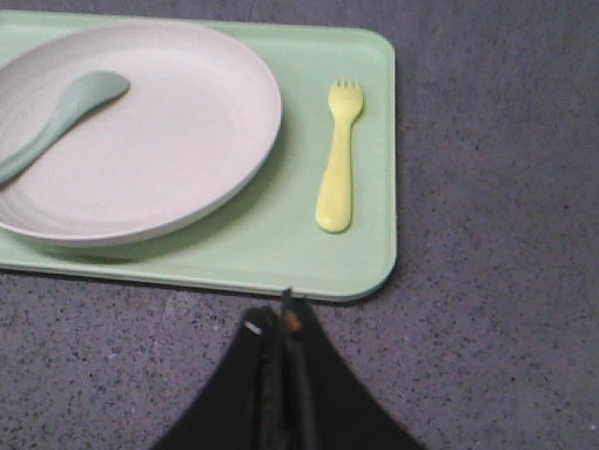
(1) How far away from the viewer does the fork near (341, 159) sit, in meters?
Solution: About 0.393 meters from the camera.
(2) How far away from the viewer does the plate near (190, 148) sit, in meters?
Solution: About 0.407 meters from the camera.
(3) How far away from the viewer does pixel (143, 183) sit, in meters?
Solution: About 0.384 meters from the camera.
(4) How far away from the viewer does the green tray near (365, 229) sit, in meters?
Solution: About 0.360 meters from the camera.
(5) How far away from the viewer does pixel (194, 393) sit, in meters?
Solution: About 0.294 meters from the camera.
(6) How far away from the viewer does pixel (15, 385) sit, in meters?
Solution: About 0.295 meters from the camera.
